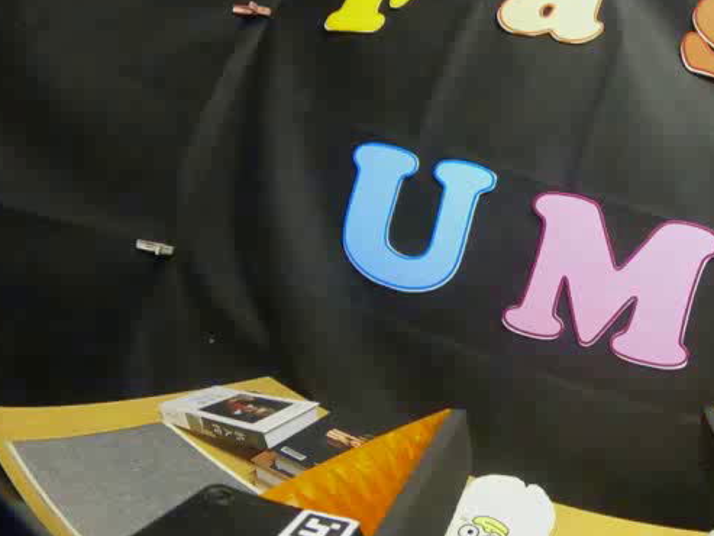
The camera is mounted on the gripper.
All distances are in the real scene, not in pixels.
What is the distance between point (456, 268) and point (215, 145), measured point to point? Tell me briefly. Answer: Somewhere around 841mm.
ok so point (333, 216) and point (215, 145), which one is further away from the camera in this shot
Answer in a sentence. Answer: The more distant is point (215, 145).
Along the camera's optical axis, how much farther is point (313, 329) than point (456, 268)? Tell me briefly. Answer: Around 181mm deeper.
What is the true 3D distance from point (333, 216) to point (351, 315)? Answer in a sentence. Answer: I get 256mm.
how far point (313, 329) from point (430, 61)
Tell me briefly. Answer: About 746mm apart.
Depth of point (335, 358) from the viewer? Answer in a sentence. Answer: It's about 1084mm away.
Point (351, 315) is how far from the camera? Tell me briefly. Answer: Roughly 1066mm from the viewpoint.
